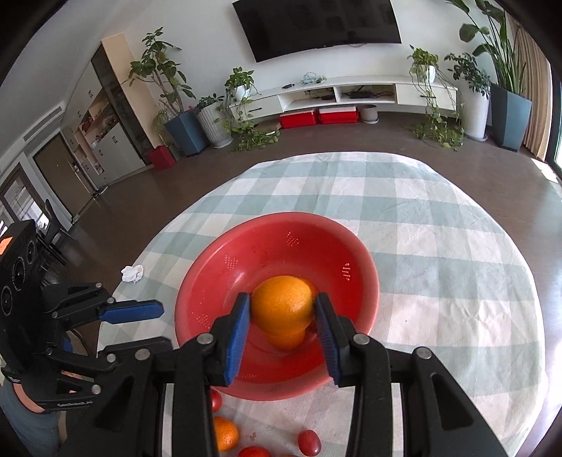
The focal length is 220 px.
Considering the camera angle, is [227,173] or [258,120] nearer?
[227,173]

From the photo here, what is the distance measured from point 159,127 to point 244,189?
2.73 meters

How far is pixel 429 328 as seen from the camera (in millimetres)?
164

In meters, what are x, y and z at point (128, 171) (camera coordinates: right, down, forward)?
(-2.747, -1.305, 2.990)

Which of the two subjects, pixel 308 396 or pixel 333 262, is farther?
pixel 333 262

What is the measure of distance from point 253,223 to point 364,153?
0.960 feet

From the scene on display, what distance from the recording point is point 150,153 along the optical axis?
223.0 cm

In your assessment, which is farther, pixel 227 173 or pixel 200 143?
pixel 200 143

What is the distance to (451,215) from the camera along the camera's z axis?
0.775 feet

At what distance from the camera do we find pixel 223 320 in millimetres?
93

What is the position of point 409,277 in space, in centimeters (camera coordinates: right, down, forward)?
(14.2, 3.7, 20.7)

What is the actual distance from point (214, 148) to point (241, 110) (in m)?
0.65

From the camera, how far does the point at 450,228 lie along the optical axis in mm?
225

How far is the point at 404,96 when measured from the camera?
3.763 feet

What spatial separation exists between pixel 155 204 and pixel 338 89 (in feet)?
6.40

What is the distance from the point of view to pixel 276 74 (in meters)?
1.61

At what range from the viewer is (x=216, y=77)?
1.70 metres
